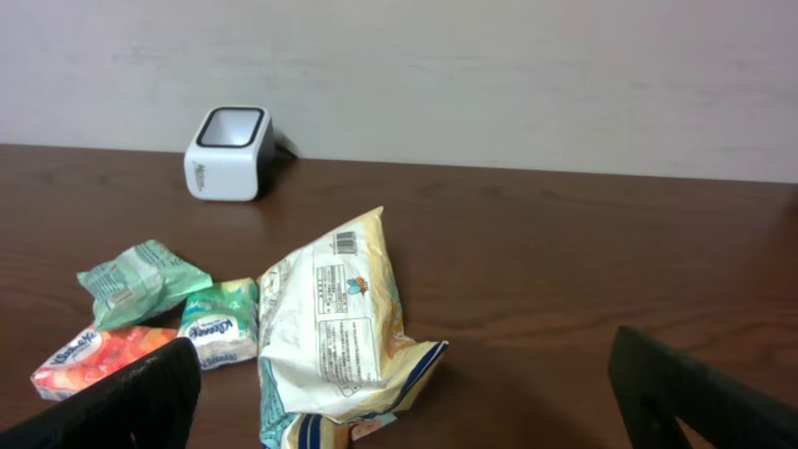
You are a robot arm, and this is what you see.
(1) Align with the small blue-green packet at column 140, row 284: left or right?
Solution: Left
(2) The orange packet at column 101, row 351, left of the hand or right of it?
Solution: Left
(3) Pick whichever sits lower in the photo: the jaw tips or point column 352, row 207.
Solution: The jaw tips
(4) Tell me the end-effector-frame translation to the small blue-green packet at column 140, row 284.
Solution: 0.192 m to the left, 0.096 m down and 0.181 m forward
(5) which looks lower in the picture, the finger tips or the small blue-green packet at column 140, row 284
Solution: The finger tips
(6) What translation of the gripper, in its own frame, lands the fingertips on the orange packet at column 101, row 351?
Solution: 0.196 m to the left, 0.117 m down and 0.133 m forward
